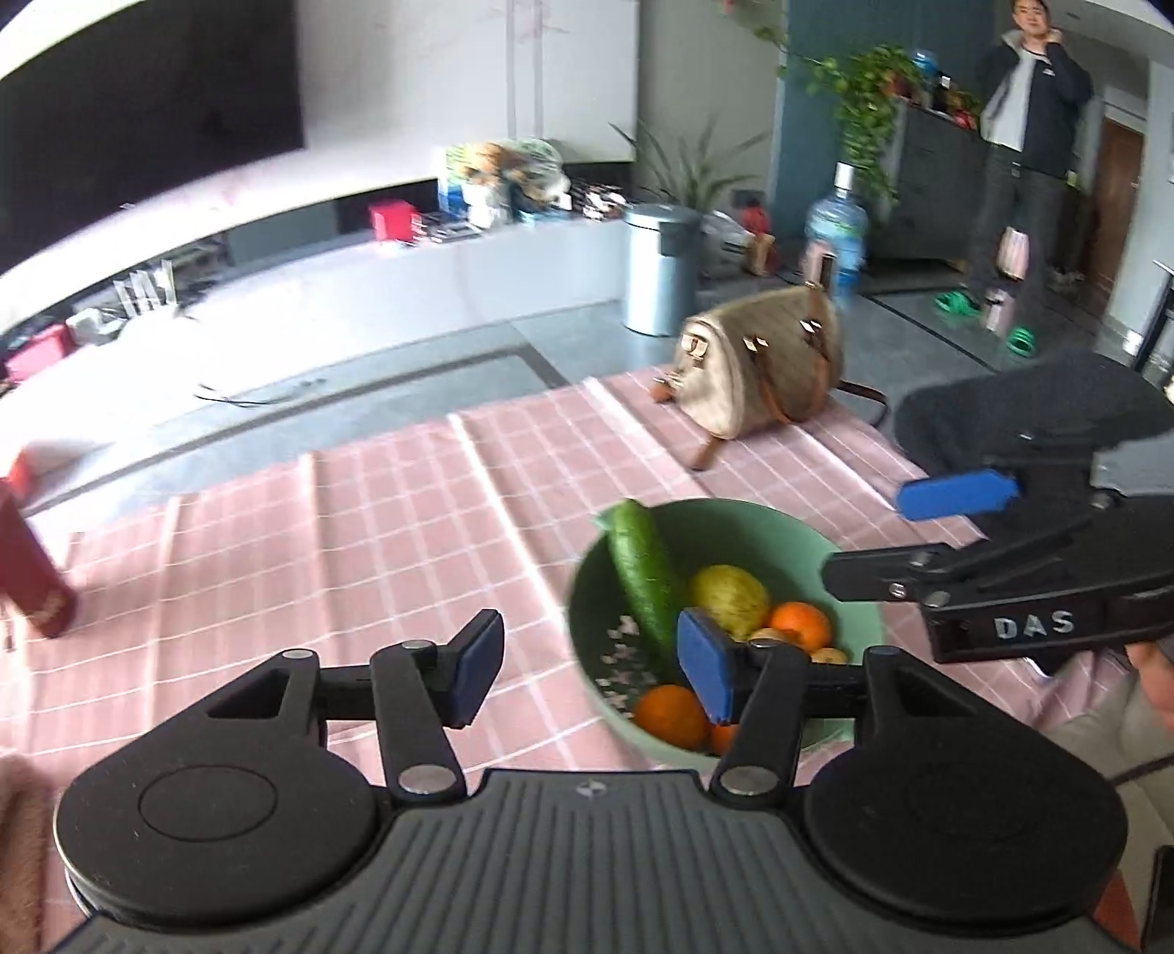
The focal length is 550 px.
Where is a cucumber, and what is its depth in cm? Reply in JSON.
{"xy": [654, 591], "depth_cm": 31.8}
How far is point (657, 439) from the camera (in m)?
0.554
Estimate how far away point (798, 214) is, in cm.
226.4
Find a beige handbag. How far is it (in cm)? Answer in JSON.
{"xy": [756, 362], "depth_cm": 51.8}
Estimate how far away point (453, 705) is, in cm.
9.9
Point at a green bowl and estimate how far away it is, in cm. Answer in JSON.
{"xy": [764, 541], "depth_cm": 37.5}
